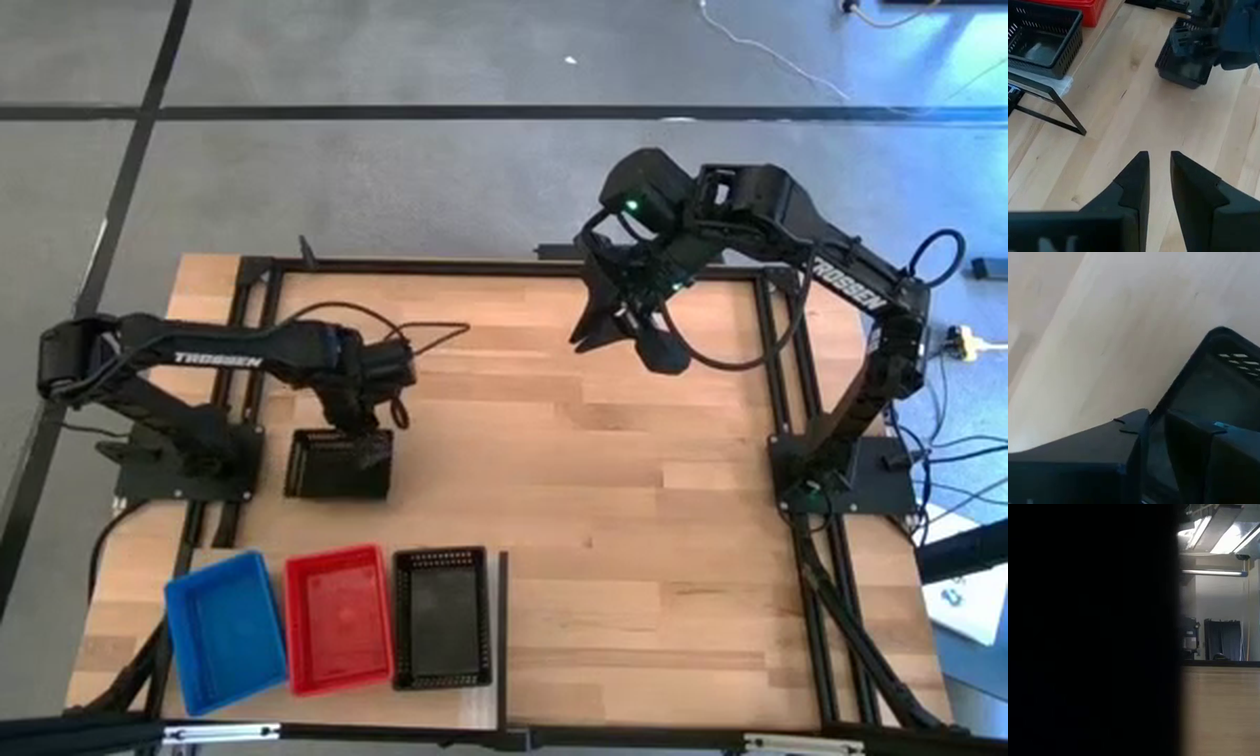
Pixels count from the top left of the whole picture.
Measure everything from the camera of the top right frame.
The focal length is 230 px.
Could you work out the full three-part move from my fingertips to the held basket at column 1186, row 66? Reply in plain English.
To touch the held basket at column 1186, row 66, the robot must shift its gripper 86 mm right, 0 mm up and 406 mm forward.
